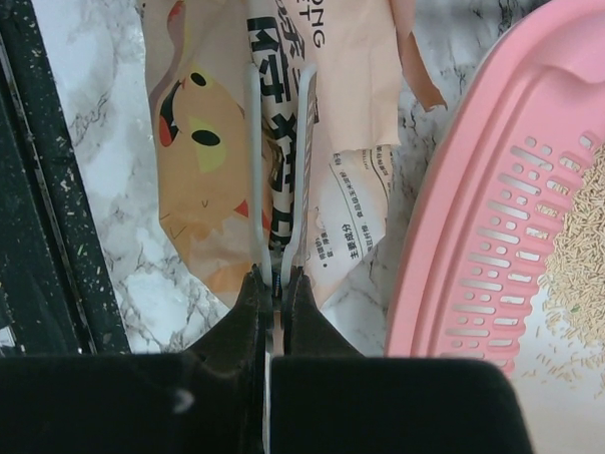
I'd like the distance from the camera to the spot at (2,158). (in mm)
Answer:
268
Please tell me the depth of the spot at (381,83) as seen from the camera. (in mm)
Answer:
200
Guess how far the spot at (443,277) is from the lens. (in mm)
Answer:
194
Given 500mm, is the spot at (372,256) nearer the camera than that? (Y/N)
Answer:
Y
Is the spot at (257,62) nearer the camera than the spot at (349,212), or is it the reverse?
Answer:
spot at (257,62)
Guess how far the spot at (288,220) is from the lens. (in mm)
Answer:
138
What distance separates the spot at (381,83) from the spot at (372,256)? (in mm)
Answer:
129
